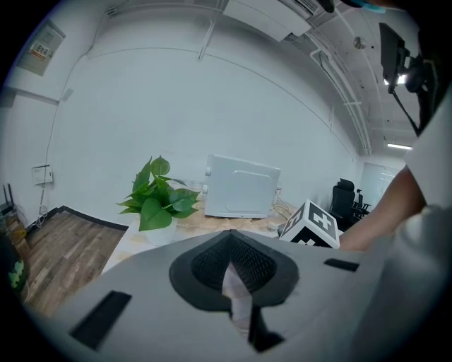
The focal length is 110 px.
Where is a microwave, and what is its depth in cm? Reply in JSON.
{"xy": [241, 187], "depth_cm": 41.2}
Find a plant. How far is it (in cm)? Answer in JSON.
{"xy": [159, 199], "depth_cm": 21.1}
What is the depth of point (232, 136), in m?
1.063
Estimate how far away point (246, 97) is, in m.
1.008
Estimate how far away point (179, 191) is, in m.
0.242
